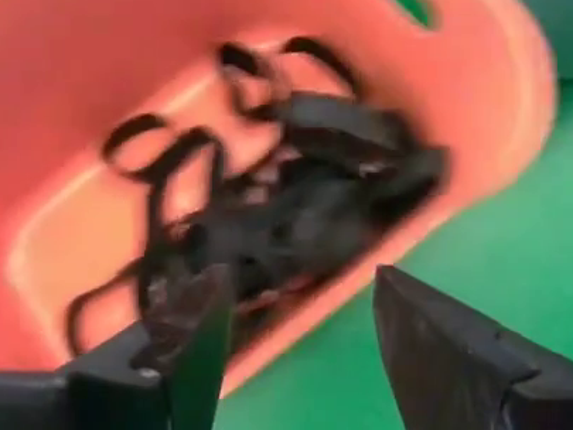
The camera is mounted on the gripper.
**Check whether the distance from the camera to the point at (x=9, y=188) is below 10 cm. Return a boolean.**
false

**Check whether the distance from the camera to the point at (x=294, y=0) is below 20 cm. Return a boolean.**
false

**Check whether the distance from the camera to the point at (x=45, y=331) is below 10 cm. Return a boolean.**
false

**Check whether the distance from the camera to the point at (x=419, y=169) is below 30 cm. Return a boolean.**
true

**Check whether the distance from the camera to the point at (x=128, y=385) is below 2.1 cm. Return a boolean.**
false

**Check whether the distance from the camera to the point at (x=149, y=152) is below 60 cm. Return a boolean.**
true

